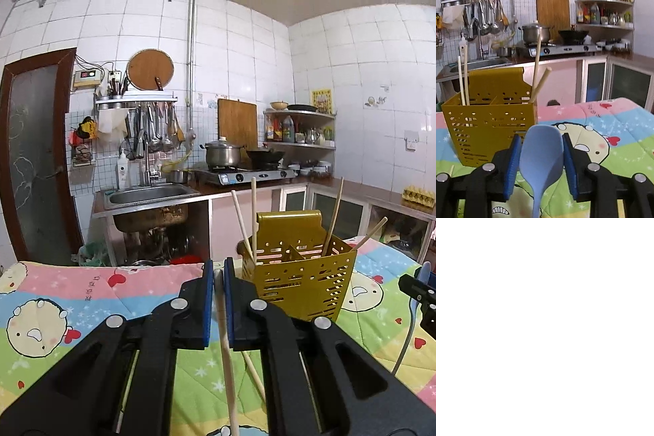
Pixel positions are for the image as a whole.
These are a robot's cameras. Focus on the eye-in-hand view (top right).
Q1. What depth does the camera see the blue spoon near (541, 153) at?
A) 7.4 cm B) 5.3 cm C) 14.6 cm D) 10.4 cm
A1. D

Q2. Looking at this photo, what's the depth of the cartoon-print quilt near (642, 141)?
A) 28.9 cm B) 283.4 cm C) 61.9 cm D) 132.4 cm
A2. A

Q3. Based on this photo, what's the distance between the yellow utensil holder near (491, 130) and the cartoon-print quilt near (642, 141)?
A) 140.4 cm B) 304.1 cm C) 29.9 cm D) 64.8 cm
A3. C

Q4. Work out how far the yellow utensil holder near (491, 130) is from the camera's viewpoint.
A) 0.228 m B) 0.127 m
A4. A

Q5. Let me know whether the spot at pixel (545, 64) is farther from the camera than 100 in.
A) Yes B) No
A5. B

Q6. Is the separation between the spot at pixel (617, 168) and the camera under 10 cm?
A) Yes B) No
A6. B

